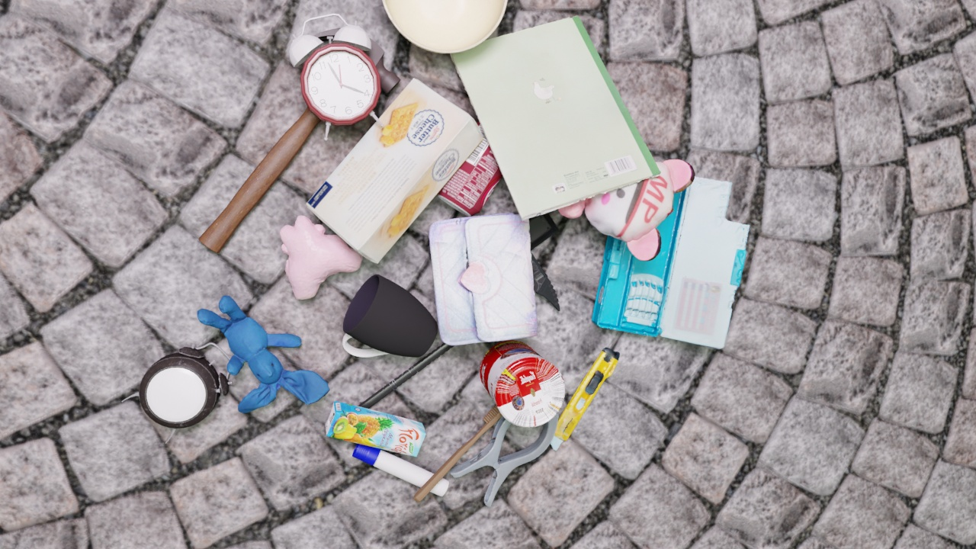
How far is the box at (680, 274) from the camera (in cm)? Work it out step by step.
Opposite edges: (695, 178), (666, 338)
Actual size parallel to the image plane ≈ 22.2 cm
Apparent size = √((695 - 666)² + (338 - 178)²) = 163 px
Focal length ≈ 700 px
Depth = focal length · actual size / apparent size = 700 · 22.2 / 163 = 95.3 cm
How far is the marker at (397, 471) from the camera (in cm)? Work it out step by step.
Opposite edges: (355, 447), (447, 489)
Actual size parallel to the image plane ≈ 13.5 cm
Apparent size = √((447 - 355)² + (489 - 447)²) = 101 px
Depth = focal length · actual size / apparent size = 700 · 13.5 / 101 = 93.6 cm
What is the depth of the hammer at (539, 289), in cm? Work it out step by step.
Opposite edges: (366, 407), (539, 262)
Actual size parallel to the image plane ≈ 29.9 cm
Apparent size = √((539 - 366)² + (407 - 262)²) = 226 px
Depth = focal length · actual size / apparent size = 700 · 29.9 / 226 = 92.6 cm
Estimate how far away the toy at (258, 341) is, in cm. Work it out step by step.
Opposite edges: (223, 295), (270, 402)
Actual size parallel to the image plane ≈ 14.4 cm
Apparent size = √((270 - 223)² + (402 - 295)²) = 117 px
Depth = focal length · actual size / apparent size = 700 · 14.4 / 117 = 86.2 cm
